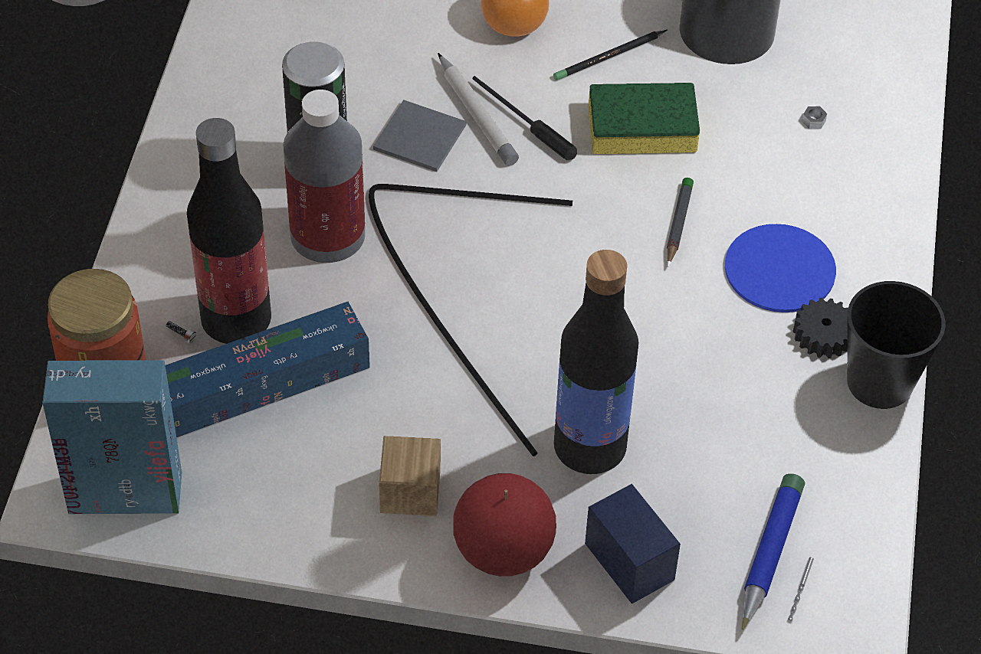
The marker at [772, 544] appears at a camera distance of 6 feet.
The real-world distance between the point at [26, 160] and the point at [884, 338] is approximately 5 feet.
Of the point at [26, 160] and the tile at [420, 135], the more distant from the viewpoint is the point at [26, 160].
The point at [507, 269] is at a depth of 6 feet.
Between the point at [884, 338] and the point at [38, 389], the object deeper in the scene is the point at [38, 389].
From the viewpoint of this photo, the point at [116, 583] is 9 feet away.
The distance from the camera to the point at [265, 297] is 6 feet.
